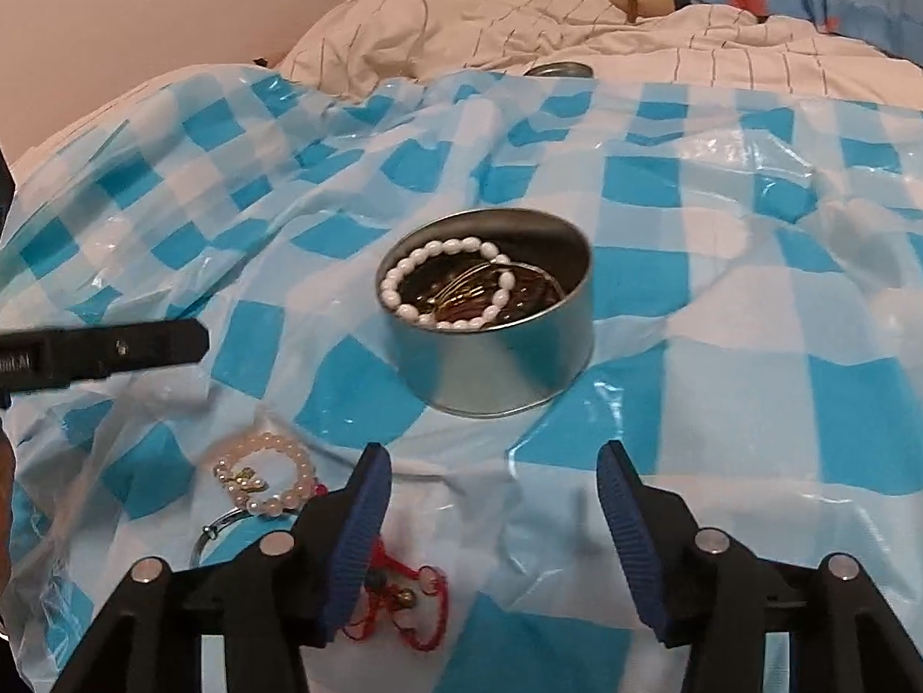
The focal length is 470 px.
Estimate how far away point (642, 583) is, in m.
0.08
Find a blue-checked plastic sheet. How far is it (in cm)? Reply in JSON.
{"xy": [830, 325], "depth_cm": 15.3}
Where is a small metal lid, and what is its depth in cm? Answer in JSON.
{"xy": [559, 69], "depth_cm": 58.4}
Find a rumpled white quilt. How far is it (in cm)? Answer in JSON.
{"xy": [492, 8], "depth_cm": 74.9}
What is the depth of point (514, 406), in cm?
19.4
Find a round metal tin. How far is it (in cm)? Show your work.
Pixel: (492, 369)
Endpoints: (390, 335), (593, 288)
Apparent size = √((593 − 390)² + (335 − 288)²) = 208 px
Real size ≈ 8.5 cm
Distance = focal length × real size / apparent size = 470 × 8.5 / 208 = 19.2 cm
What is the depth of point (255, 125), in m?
0.43
